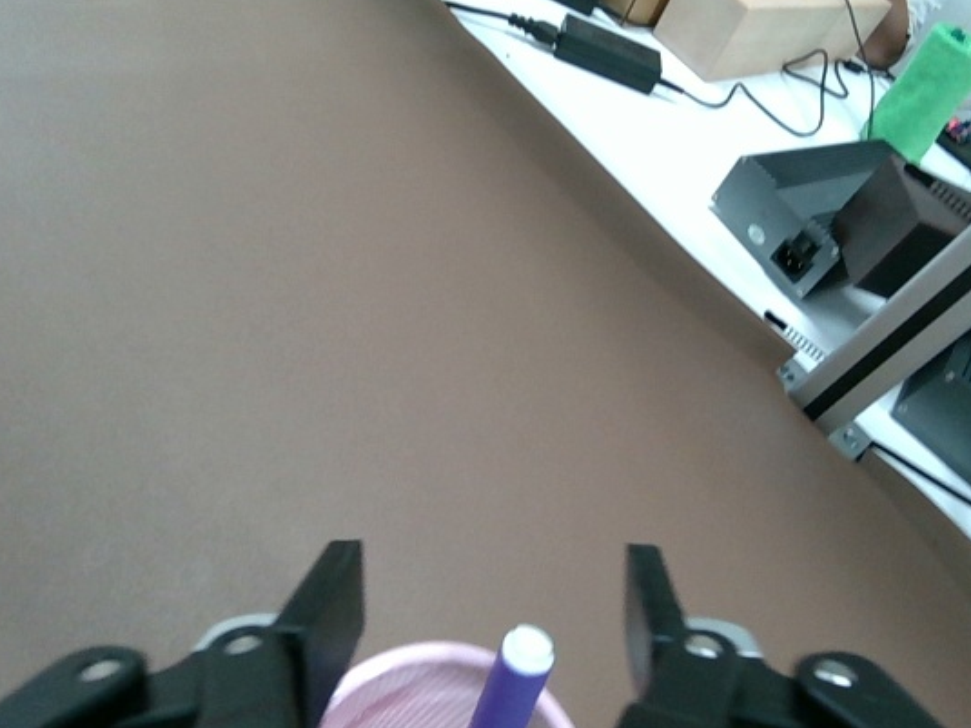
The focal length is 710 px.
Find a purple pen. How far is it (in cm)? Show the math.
Location: (525, 658)
Edge pixels: (489, 678), (538, 697)
Apparent span = √((538 - 489)² + (697 - 678)²) = 53 px
Actual span ≈ 1.2 cm
Distance from the camera = focal length · actual span / apparent span = 710 · 1.2 / 53 = 16.1 cm
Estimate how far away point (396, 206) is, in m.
0.453
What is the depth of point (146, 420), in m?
0.307
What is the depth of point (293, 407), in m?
0.337
